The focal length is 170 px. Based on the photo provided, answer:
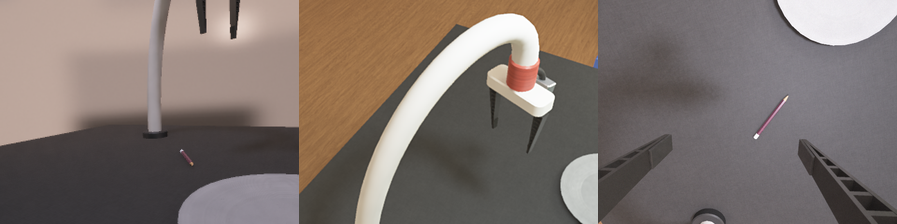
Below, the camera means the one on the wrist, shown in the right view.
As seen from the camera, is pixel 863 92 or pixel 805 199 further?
pixel 805 199

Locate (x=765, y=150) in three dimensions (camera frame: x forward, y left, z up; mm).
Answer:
(412, -43, -94)

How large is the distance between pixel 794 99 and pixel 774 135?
0.094 meters

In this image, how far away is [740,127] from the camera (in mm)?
397

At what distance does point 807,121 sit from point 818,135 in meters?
0.045

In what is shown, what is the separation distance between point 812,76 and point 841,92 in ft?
0.248

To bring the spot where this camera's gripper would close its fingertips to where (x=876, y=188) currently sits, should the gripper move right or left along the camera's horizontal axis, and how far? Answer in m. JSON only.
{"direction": "right", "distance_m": 0.339}

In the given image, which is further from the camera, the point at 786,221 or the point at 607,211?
the point at 786,221

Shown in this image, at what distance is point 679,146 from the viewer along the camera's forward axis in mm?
408

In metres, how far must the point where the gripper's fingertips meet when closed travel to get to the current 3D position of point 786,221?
0.448

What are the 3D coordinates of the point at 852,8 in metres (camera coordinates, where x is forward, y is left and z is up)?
(0.332, -0.203, 0.202)

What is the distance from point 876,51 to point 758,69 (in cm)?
24.8

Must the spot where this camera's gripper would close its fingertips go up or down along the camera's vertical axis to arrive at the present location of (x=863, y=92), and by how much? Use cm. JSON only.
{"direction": "up", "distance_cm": 6.8}

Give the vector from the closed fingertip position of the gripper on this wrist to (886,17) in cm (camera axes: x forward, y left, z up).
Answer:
(20.0, -27.4, 20.5)

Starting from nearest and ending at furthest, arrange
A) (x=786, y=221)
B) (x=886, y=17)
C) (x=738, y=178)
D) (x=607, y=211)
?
(x=607, y=211) < (x=886, y=17) < (x=738, y=178) < (x=786, y=221)

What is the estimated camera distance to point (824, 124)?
39.5cm

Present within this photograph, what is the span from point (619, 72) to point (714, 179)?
326mm

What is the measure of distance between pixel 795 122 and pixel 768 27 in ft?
0.694

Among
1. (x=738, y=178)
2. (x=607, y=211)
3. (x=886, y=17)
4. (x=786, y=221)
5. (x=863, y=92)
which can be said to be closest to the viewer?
(x=607, y=211)

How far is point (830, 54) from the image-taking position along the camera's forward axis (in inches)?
14.06

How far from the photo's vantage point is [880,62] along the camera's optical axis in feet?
1.186

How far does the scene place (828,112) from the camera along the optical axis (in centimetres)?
38.8

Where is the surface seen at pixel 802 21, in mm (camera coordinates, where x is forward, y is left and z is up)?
(329, -106, 174)

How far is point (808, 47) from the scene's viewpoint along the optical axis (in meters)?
0.354

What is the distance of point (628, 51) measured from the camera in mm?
354

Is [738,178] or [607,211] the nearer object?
[607,211]

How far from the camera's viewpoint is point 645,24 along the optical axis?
13.45 inches
